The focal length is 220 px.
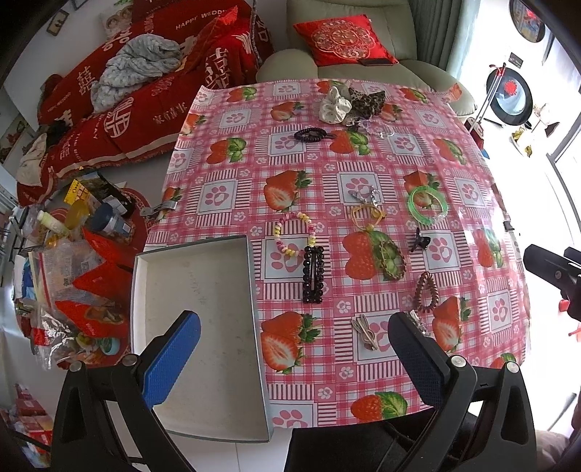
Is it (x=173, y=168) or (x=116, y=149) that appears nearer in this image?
(x=173, y=168)

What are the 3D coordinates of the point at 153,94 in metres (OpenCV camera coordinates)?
(-0.752, -0.832, 0.817)

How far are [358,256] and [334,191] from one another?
0.12 metres

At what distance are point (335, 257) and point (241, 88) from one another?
22.23 inches

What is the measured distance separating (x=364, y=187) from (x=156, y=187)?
117.1cm

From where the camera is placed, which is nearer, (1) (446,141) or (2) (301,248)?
(2) (301,248)

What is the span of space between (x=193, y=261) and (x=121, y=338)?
1.481 ft

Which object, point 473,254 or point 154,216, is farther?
point 154,216

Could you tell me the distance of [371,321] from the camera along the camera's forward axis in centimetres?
28.7

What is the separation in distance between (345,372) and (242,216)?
0.29 meters

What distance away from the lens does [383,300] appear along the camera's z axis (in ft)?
0.97

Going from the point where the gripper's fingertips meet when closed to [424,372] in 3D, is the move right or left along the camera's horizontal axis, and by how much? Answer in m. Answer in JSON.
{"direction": "right", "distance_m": 0.052}

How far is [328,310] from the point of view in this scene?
0.30 metres

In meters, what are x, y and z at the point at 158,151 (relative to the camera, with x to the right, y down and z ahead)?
(-0.834, -0.599, 1.117)

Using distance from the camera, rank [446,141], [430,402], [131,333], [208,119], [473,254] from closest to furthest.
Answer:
1. [430,402]
2. [131,333]
3. [473,254]
4. [446,141]
5. [208,119]

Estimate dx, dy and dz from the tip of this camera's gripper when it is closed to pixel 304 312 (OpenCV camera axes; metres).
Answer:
(0.016, 0.053, 0.169)

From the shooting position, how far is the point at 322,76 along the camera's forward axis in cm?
71.5

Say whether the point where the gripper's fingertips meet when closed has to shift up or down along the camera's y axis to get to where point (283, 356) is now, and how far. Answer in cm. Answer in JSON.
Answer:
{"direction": "down", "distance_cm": 11.2}

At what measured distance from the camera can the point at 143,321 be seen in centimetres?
30.0

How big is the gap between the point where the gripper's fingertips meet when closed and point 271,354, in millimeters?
190

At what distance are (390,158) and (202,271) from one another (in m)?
0.40

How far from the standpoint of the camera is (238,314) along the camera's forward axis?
30.0 centimetres

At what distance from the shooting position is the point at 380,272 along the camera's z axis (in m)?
0.31

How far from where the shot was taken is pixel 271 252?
33.5cm

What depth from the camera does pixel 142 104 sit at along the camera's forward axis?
831 mm

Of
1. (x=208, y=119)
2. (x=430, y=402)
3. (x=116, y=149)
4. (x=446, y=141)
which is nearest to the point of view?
(x=430, y=402)

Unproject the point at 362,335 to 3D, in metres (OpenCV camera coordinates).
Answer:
(0.095, 0.120, 0.280)
